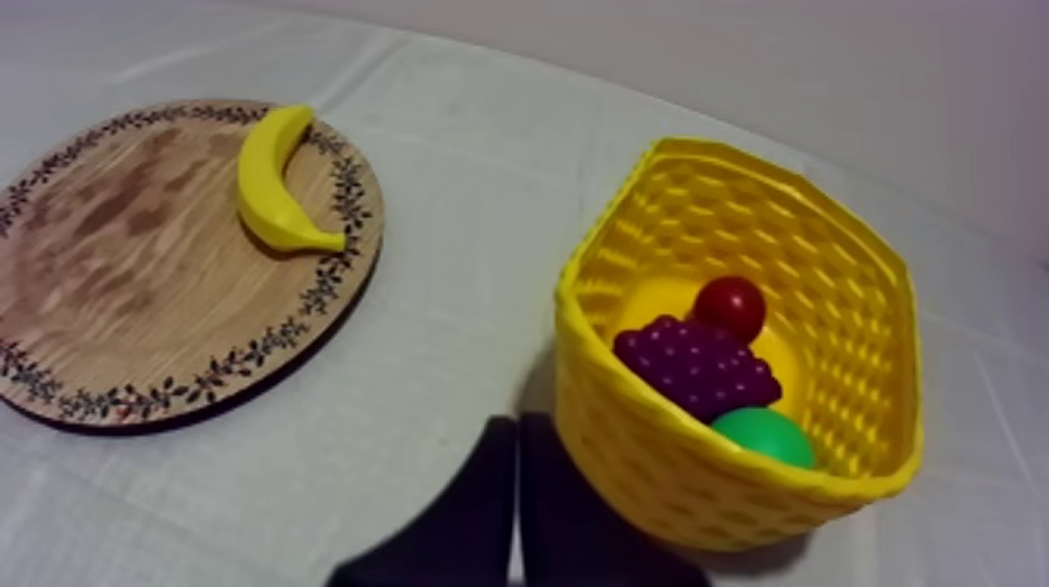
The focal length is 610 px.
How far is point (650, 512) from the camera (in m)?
0.253
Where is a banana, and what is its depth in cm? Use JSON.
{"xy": [278, 177], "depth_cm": 35.3}
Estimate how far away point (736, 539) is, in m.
0.244
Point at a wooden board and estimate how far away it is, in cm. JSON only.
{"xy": [124, 266], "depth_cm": 30.9}
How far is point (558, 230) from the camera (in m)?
0.420
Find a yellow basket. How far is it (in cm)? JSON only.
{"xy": [656, 455], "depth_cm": 22.2}
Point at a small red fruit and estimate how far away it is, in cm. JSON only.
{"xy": [729, 308], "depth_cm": 35.2}
